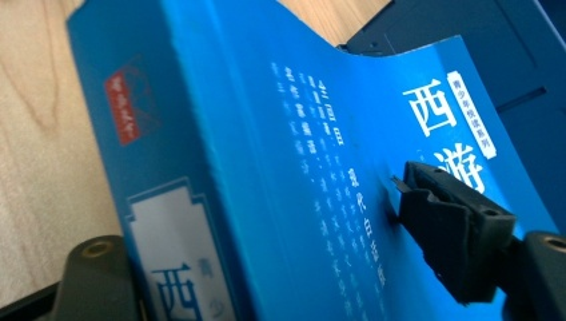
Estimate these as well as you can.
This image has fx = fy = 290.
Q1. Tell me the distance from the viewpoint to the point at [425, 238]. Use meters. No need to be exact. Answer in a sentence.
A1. From the lens, the point at [425, 238] is about 0.08 m away.

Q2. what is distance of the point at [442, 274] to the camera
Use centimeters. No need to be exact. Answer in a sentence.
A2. In camera coordinates, the point at [442, 274] has a depth of 7 cm.

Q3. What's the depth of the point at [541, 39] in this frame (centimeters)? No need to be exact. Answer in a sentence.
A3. The distance between the lens and the point at [541, 39] is 13 cm.

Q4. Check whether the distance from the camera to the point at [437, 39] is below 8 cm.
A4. no

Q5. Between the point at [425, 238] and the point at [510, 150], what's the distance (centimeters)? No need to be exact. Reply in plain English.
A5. Straight-line distance, the point at [425, 238] to the point at [510, 150]: 10 cm.

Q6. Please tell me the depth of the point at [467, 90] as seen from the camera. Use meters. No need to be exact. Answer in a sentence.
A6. In this image, the depth of the point at [467, 90] is roughly 0.14 m.

